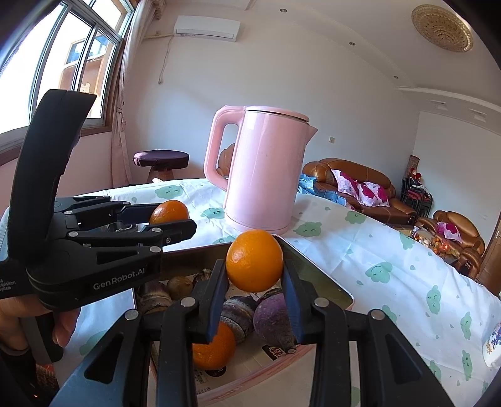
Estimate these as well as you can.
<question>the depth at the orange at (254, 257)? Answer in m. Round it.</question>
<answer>~0.11m.</answer>
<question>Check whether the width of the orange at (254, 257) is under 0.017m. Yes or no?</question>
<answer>No.</answer>
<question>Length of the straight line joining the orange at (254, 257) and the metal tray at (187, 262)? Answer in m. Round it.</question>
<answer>~0.13m.</answer>
